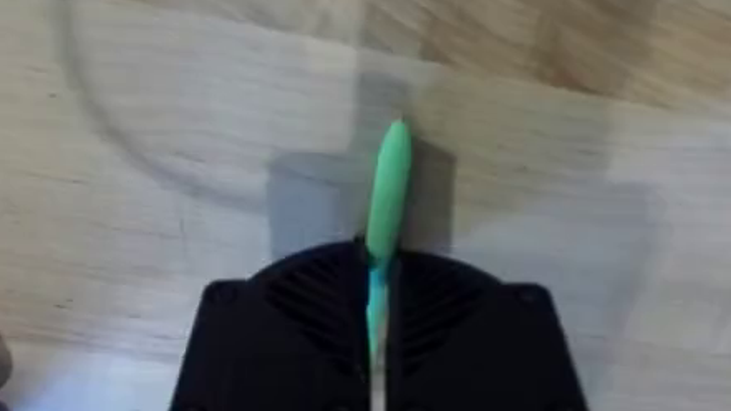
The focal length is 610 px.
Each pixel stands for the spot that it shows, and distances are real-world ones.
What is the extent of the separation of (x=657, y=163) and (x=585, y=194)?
0.024 meters

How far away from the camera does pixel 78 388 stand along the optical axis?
0.791 ft

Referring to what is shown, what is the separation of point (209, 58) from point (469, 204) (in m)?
0.093

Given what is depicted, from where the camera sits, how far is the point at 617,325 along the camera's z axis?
0.754ft

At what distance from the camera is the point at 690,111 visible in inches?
7.29

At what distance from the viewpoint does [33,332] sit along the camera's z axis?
226 mm

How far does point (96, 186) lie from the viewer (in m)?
0.195

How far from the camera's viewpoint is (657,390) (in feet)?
0.814

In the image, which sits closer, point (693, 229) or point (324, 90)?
point (324, 90)

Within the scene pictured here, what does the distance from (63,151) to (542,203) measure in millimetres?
154

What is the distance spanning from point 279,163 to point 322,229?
1.11 inches

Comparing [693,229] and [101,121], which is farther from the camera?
[693,229]

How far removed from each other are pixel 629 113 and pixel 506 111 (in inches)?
1.50

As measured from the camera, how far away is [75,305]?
0.720 feet

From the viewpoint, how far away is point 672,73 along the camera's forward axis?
7.04 inches

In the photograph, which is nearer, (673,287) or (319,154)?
(319,154)

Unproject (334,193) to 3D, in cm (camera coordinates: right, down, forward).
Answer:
(-1.0, -0.4, 19.7)

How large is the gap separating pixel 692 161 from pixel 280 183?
133mm

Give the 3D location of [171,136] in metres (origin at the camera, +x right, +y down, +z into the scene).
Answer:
(-0.059, -0.021, 0.186)

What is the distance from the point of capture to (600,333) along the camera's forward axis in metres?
0.232

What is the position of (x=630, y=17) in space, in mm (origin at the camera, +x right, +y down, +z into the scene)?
(75, -53, 170)
